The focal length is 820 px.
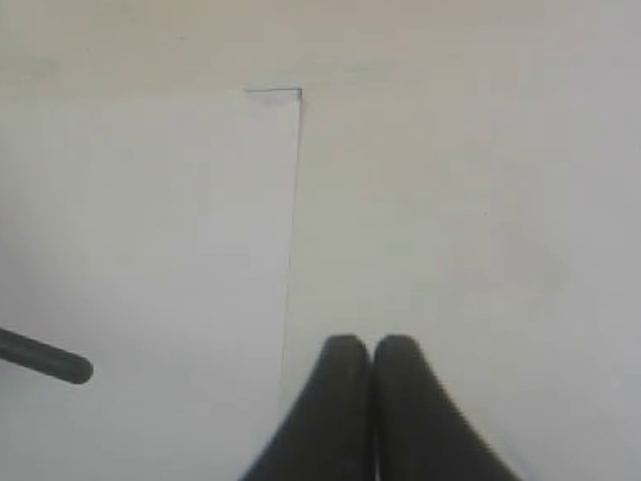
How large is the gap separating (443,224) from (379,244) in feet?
0.106

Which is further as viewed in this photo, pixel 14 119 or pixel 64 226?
pixel 14 119

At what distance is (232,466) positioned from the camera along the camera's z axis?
0.974ft

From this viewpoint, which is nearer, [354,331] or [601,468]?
[601,468]

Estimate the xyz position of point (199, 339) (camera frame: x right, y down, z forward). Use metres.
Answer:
(-0.049, 0.040, 0.343)

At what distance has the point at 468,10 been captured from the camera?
552 millimetres

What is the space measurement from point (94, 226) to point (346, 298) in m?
0.134

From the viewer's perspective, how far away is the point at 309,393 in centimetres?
10.1

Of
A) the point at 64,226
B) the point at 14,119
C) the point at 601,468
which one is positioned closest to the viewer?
the point at 601,468

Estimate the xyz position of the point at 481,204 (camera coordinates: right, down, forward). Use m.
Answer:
(0.078, -0.017, 0.394)

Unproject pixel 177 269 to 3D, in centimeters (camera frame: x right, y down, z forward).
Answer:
(-6.4, 1.3, 37.5)

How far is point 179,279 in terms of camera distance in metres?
0.371

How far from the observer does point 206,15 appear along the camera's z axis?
0.573m

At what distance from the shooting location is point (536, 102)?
18.06 inches

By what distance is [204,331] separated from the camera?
0.346 metres

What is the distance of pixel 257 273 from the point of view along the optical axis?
37.0cm

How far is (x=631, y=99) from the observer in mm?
453

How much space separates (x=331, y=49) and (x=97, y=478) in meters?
0.317

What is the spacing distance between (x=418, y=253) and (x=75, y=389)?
0.504 feet

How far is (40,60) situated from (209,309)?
27.0cm

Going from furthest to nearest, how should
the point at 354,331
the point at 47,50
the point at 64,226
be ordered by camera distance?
the point at 47,50, the point at 64,226, the point at 354,331

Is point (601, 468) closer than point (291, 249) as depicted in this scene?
Yes

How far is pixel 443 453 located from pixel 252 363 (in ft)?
0.819
